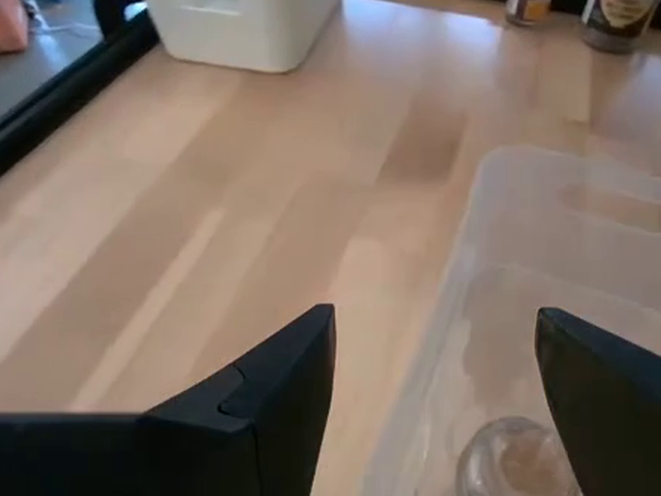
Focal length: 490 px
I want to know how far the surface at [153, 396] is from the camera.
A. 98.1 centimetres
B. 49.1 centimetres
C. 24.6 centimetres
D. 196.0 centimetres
C

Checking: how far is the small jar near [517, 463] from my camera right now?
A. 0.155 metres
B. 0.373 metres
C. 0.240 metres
A

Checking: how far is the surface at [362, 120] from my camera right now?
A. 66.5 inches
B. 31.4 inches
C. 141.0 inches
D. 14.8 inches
D

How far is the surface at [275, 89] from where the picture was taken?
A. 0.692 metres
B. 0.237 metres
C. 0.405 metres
C

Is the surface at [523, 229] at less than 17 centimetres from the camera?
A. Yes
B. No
B

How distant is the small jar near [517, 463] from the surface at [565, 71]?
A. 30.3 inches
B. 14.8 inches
B

